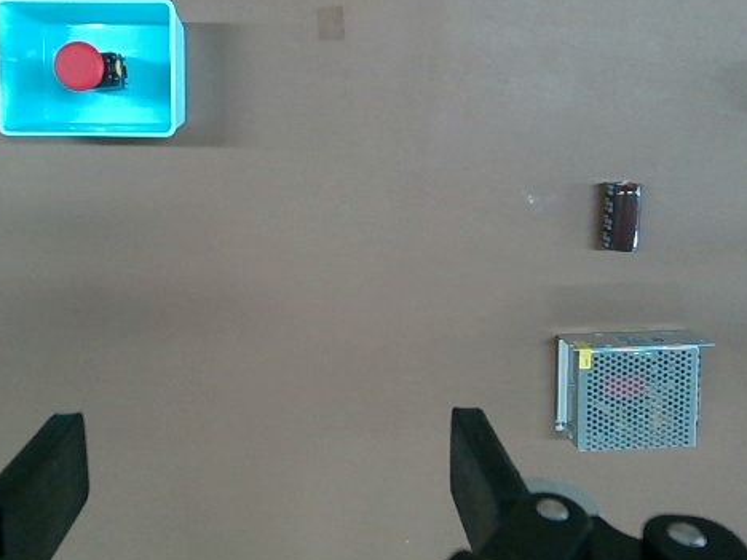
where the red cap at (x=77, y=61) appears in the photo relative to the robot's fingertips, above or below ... above
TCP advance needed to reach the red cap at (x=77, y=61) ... 32.9 cm
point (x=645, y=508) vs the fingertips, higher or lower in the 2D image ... lower
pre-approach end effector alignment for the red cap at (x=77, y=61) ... 17.3 cm left, 13.6 cm up
